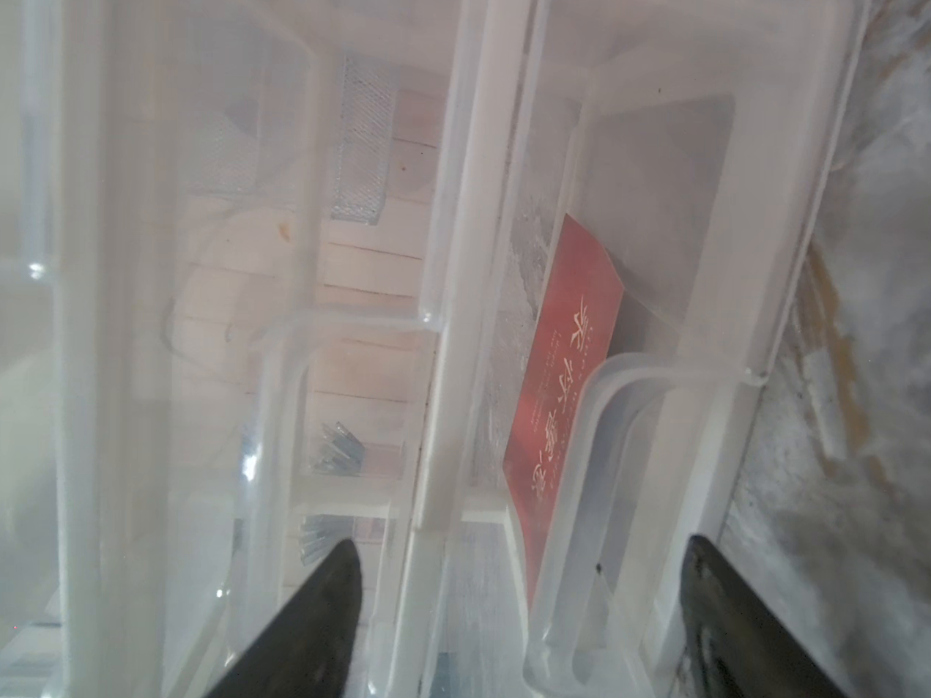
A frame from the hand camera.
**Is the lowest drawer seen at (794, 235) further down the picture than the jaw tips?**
No.

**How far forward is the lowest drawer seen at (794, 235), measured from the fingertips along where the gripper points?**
0.038 metres or so.

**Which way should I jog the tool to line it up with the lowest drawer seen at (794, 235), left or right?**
From what I can see, right.

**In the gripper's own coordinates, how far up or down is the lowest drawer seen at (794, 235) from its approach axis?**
Move 0.049 metres up.

